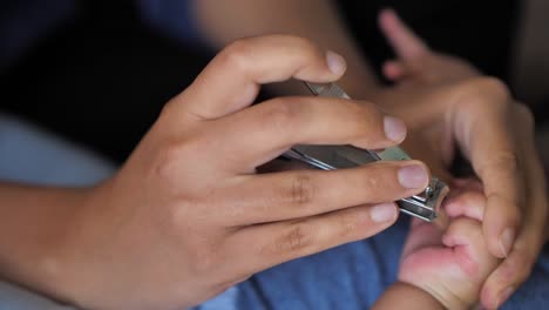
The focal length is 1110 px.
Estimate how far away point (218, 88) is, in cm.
39.5
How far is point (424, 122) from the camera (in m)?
0.506
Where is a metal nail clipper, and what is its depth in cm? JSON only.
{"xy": [365, 156], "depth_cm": 41.7}
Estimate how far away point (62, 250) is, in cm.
47.0
